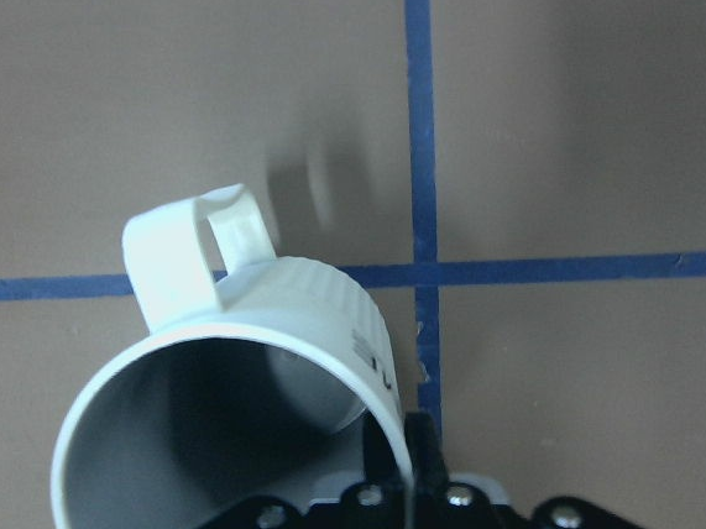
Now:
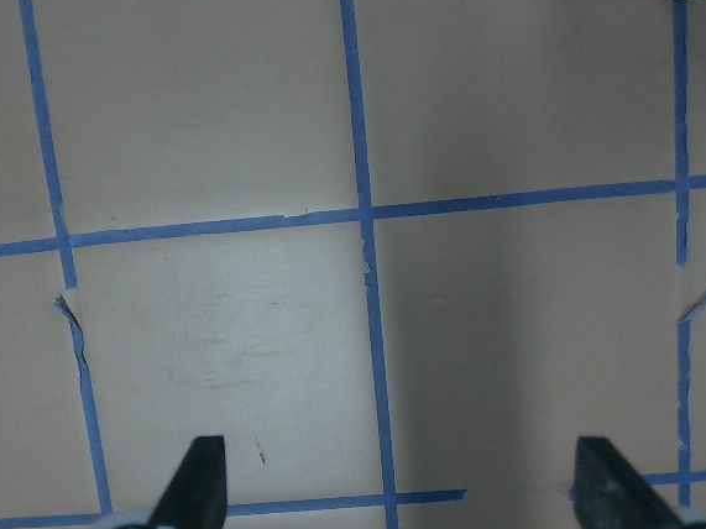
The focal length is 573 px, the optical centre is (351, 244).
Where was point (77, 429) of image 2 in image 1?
out of view
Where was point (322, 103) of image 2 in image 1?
[355, 68]
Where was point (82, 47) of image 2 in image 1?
out of view
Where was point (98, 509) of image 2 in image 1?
out of view
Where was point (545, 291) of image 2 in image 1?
out of view
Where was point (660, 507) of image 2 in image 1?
on the gripper
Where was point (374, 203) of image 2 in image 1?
[442, 256]
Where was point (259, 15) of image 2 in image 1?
out of view
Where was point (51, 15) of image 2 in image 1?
out of view
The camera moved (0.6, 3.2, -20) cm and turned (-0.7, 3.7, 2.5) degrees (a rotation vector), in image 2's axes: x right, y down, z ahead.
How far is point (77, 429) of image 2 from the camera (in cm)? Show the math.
Same point in image 1: out of view, so can't triangulate
Estimated depth ≈ 47.5 cm
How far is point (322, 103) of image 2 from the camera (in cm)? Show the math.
Same point in image 1: (355, 68)
Lens distortion: small
Corrected for the turn = (355, 68) rotated by (0.7, -3.7, -2.5) degrees = (310, 61)
Disparity in y = 61 - 103 = -42 px
Pixels from centre = 61 - 244 = -183 px
Depth = (focal length · move down - pixels from centre · move ahead) / disparity = (573 · 3.2 - (-183) · (-20)) / (-42) = (1833.6 - 3660) / (-42) = -1826.4 / (-42) = 43.5 cm
